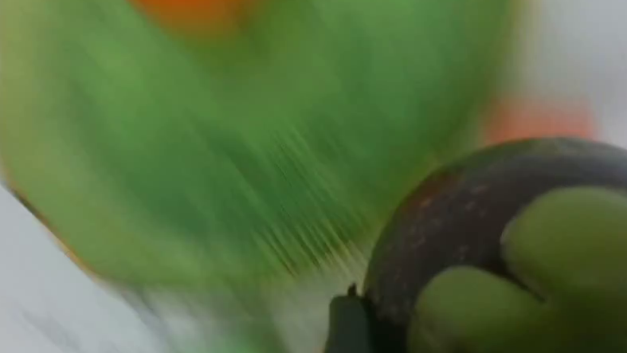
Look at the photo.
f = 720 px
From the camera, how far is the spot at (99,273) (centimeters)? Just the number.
29.3
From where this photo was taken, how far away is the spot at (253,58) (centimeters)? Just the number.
33.4
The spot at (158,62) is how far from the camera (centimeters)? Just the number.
35.1
